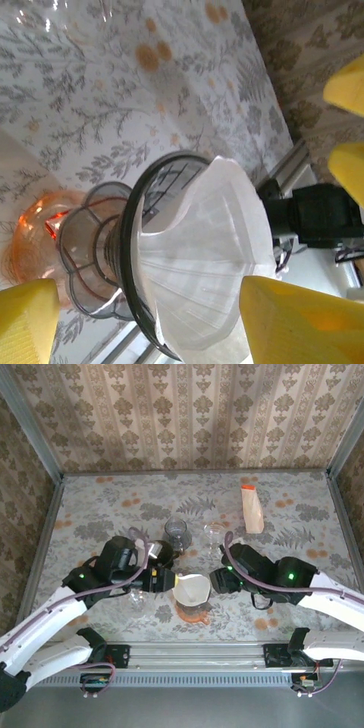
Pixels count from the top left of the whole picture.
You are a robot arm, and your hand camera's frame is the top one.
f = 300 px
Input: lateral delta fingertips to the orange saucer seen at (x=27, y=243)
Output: Approximately 10.3 centimeters left.
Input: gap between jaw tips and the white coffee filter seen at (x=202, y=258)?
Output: The fingertips are 10.5 centimeters from the white coffee filter seen at (x=202, y=258).
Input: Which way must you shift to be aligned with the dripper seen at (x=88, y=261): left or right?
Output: I'd say left.
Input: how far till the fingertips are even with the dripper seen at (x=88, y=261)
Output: 7.9 centimeters forward.
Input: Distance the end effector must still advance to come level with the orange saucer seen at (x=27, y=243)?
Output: Around 13.6 centimeters forward.
